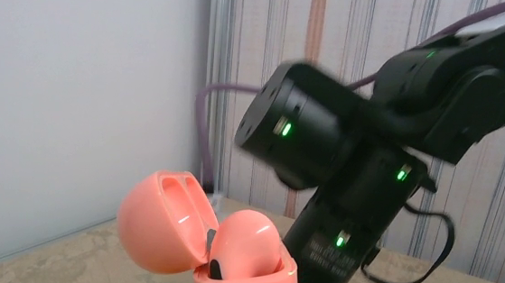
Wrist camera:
Approaching the earbud at pixel (x=245, y=245) to sweep it over to the lid: come at it from the left or right, in camera terms?
Answer: right
When the wrist drifts left in the image from above the lid, is it going toward or away from the earbud at pixel (x=245, y=245)?
Answer: away from
